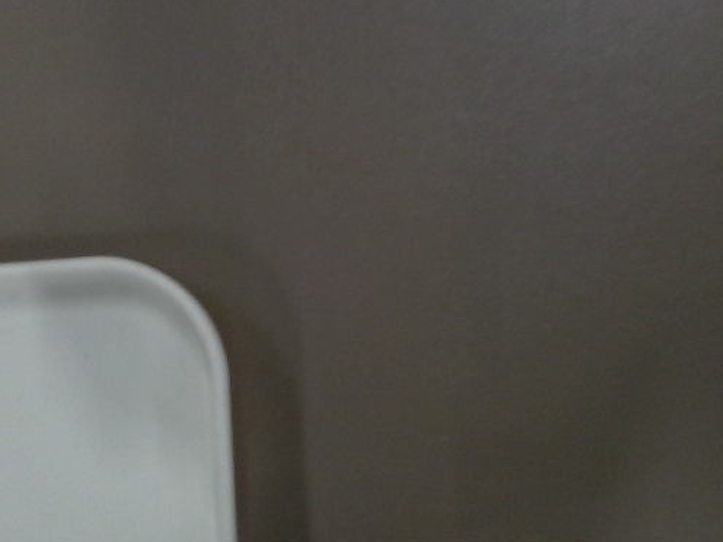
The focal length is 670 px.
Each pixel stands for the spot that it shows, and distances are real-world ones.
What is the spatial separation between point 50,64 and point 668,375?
0.669 ft

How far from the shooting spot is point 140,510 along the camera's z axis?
202 millimetres

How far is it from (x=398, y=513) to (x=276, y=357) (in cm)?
5.7

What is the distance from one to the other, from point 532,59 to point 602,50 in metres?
0.019

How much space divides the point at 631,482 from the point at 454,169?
0.326ft

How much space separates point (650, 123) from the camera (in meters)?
0.187

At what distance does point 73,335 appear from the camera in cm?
20.4

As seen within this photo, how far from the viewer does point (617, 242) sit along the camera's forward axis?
188mm

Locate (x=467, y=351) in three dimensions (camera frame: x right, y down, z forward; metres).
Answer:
(0.030, 0.023, 0.193)

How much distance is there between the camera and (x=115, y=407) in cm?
20.3

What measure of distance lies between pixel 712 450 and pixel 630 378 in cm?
2.8

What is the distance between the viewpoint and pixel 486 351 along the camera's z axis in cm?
19.2

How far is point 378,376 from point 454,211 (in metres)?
0.052

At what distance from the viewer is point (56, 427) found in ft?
0.674

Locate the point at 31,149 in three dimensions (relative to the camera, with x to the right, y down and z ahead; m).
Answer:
(-0.104, -0.038, 0.207)

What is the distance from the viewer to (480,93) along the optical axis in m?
0.192

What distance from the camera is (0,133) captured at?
0.683 feet

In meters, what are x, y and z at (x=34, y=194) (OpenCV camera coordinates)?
(-0.103, -0.024, 0.207)
